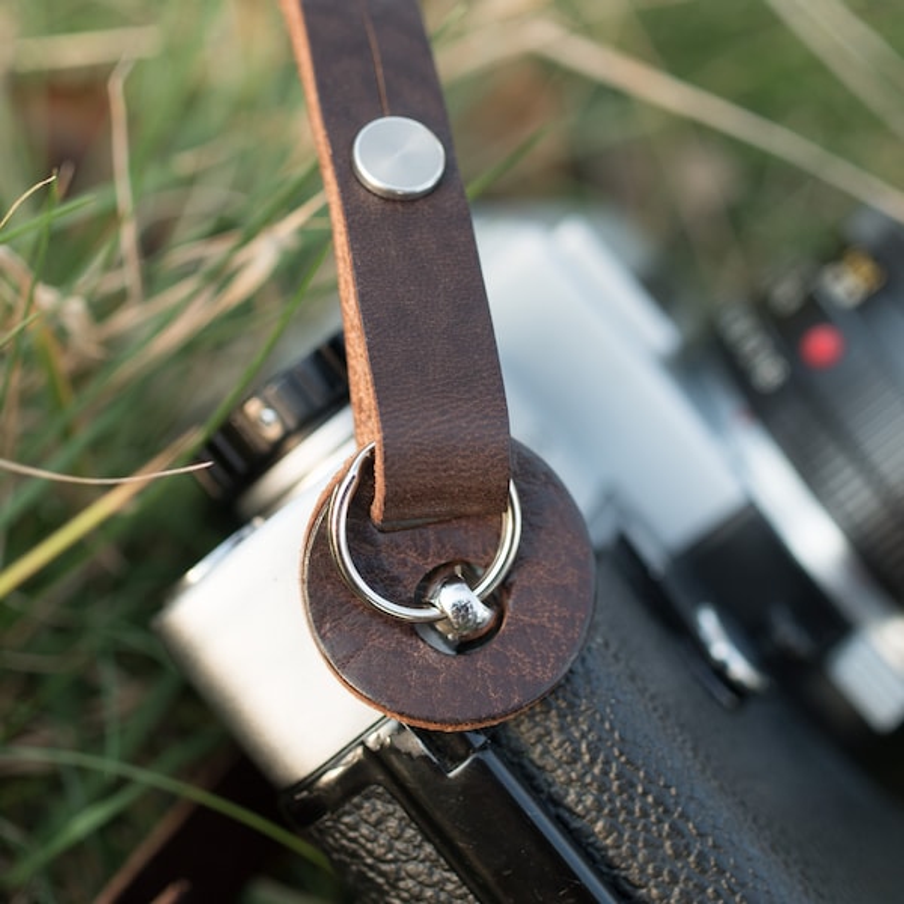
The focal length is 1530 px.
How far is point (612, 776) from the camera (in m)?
0.14
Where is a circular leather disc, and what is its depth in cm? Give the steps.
Position in the image: (398, 573)
Edges: (317, 639), (591, 576)
Span in the image = √((591 - 317)² + (639 - 576)²) = 281 px
Physical span ≈ 2.5 cm
Depth = focal length × physical span / span in the image = 1530 × 2.5 / 281 = 13.6 cm
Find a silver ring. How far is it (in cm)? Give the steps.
Position in the image: (398, 607)
Edges: (330, 534), (511, 565)
Span in the image = √((511 - 330)² + (565 - 534)²) = 184 px
Physical span ≈ 1.6 cm
Depth = focal length × physical span / span in the image = 1530 × 1.6 / 184 = 13.3 cm
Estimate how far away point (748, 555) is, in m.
0.18
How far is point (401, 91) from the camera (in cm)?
14.8
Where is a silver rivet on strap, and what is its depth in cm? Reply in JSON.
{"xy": [398, 158], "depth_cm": 14.1}
